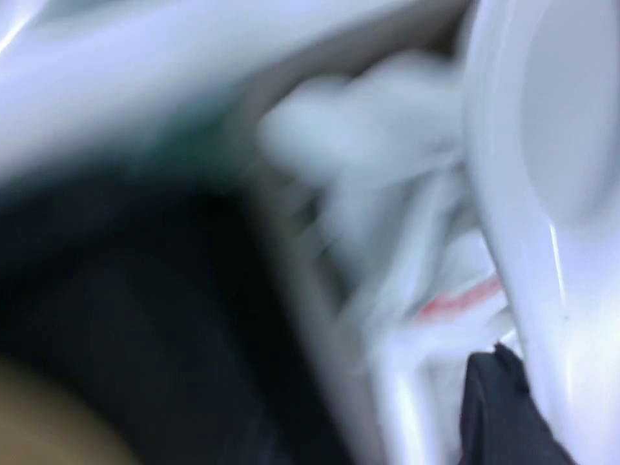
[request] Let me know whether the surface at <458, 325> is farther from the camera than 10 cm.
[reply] yes
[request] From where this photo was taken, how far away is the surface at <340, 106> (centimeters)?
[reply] around 23.3 cm
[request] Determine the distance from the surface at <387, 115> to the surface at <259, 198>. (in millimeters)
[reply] around 62 mm
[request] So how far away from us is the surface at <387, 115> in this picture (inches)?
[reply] around 9.2 in
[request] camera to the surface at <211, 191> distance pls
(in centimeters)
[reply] around 26.4 cm
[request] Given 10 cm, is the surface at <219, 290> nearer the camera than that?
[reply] no
